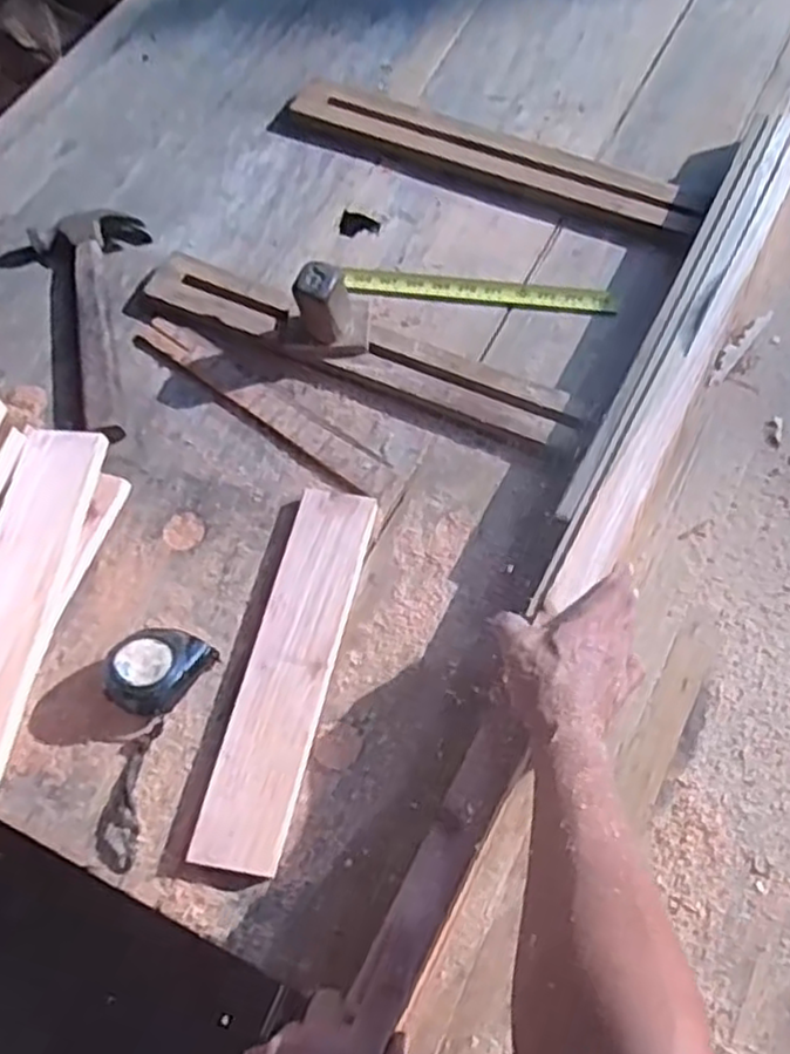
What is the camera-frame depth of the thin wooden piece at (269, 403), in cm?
71.8
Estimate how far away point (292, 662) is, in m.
0.609
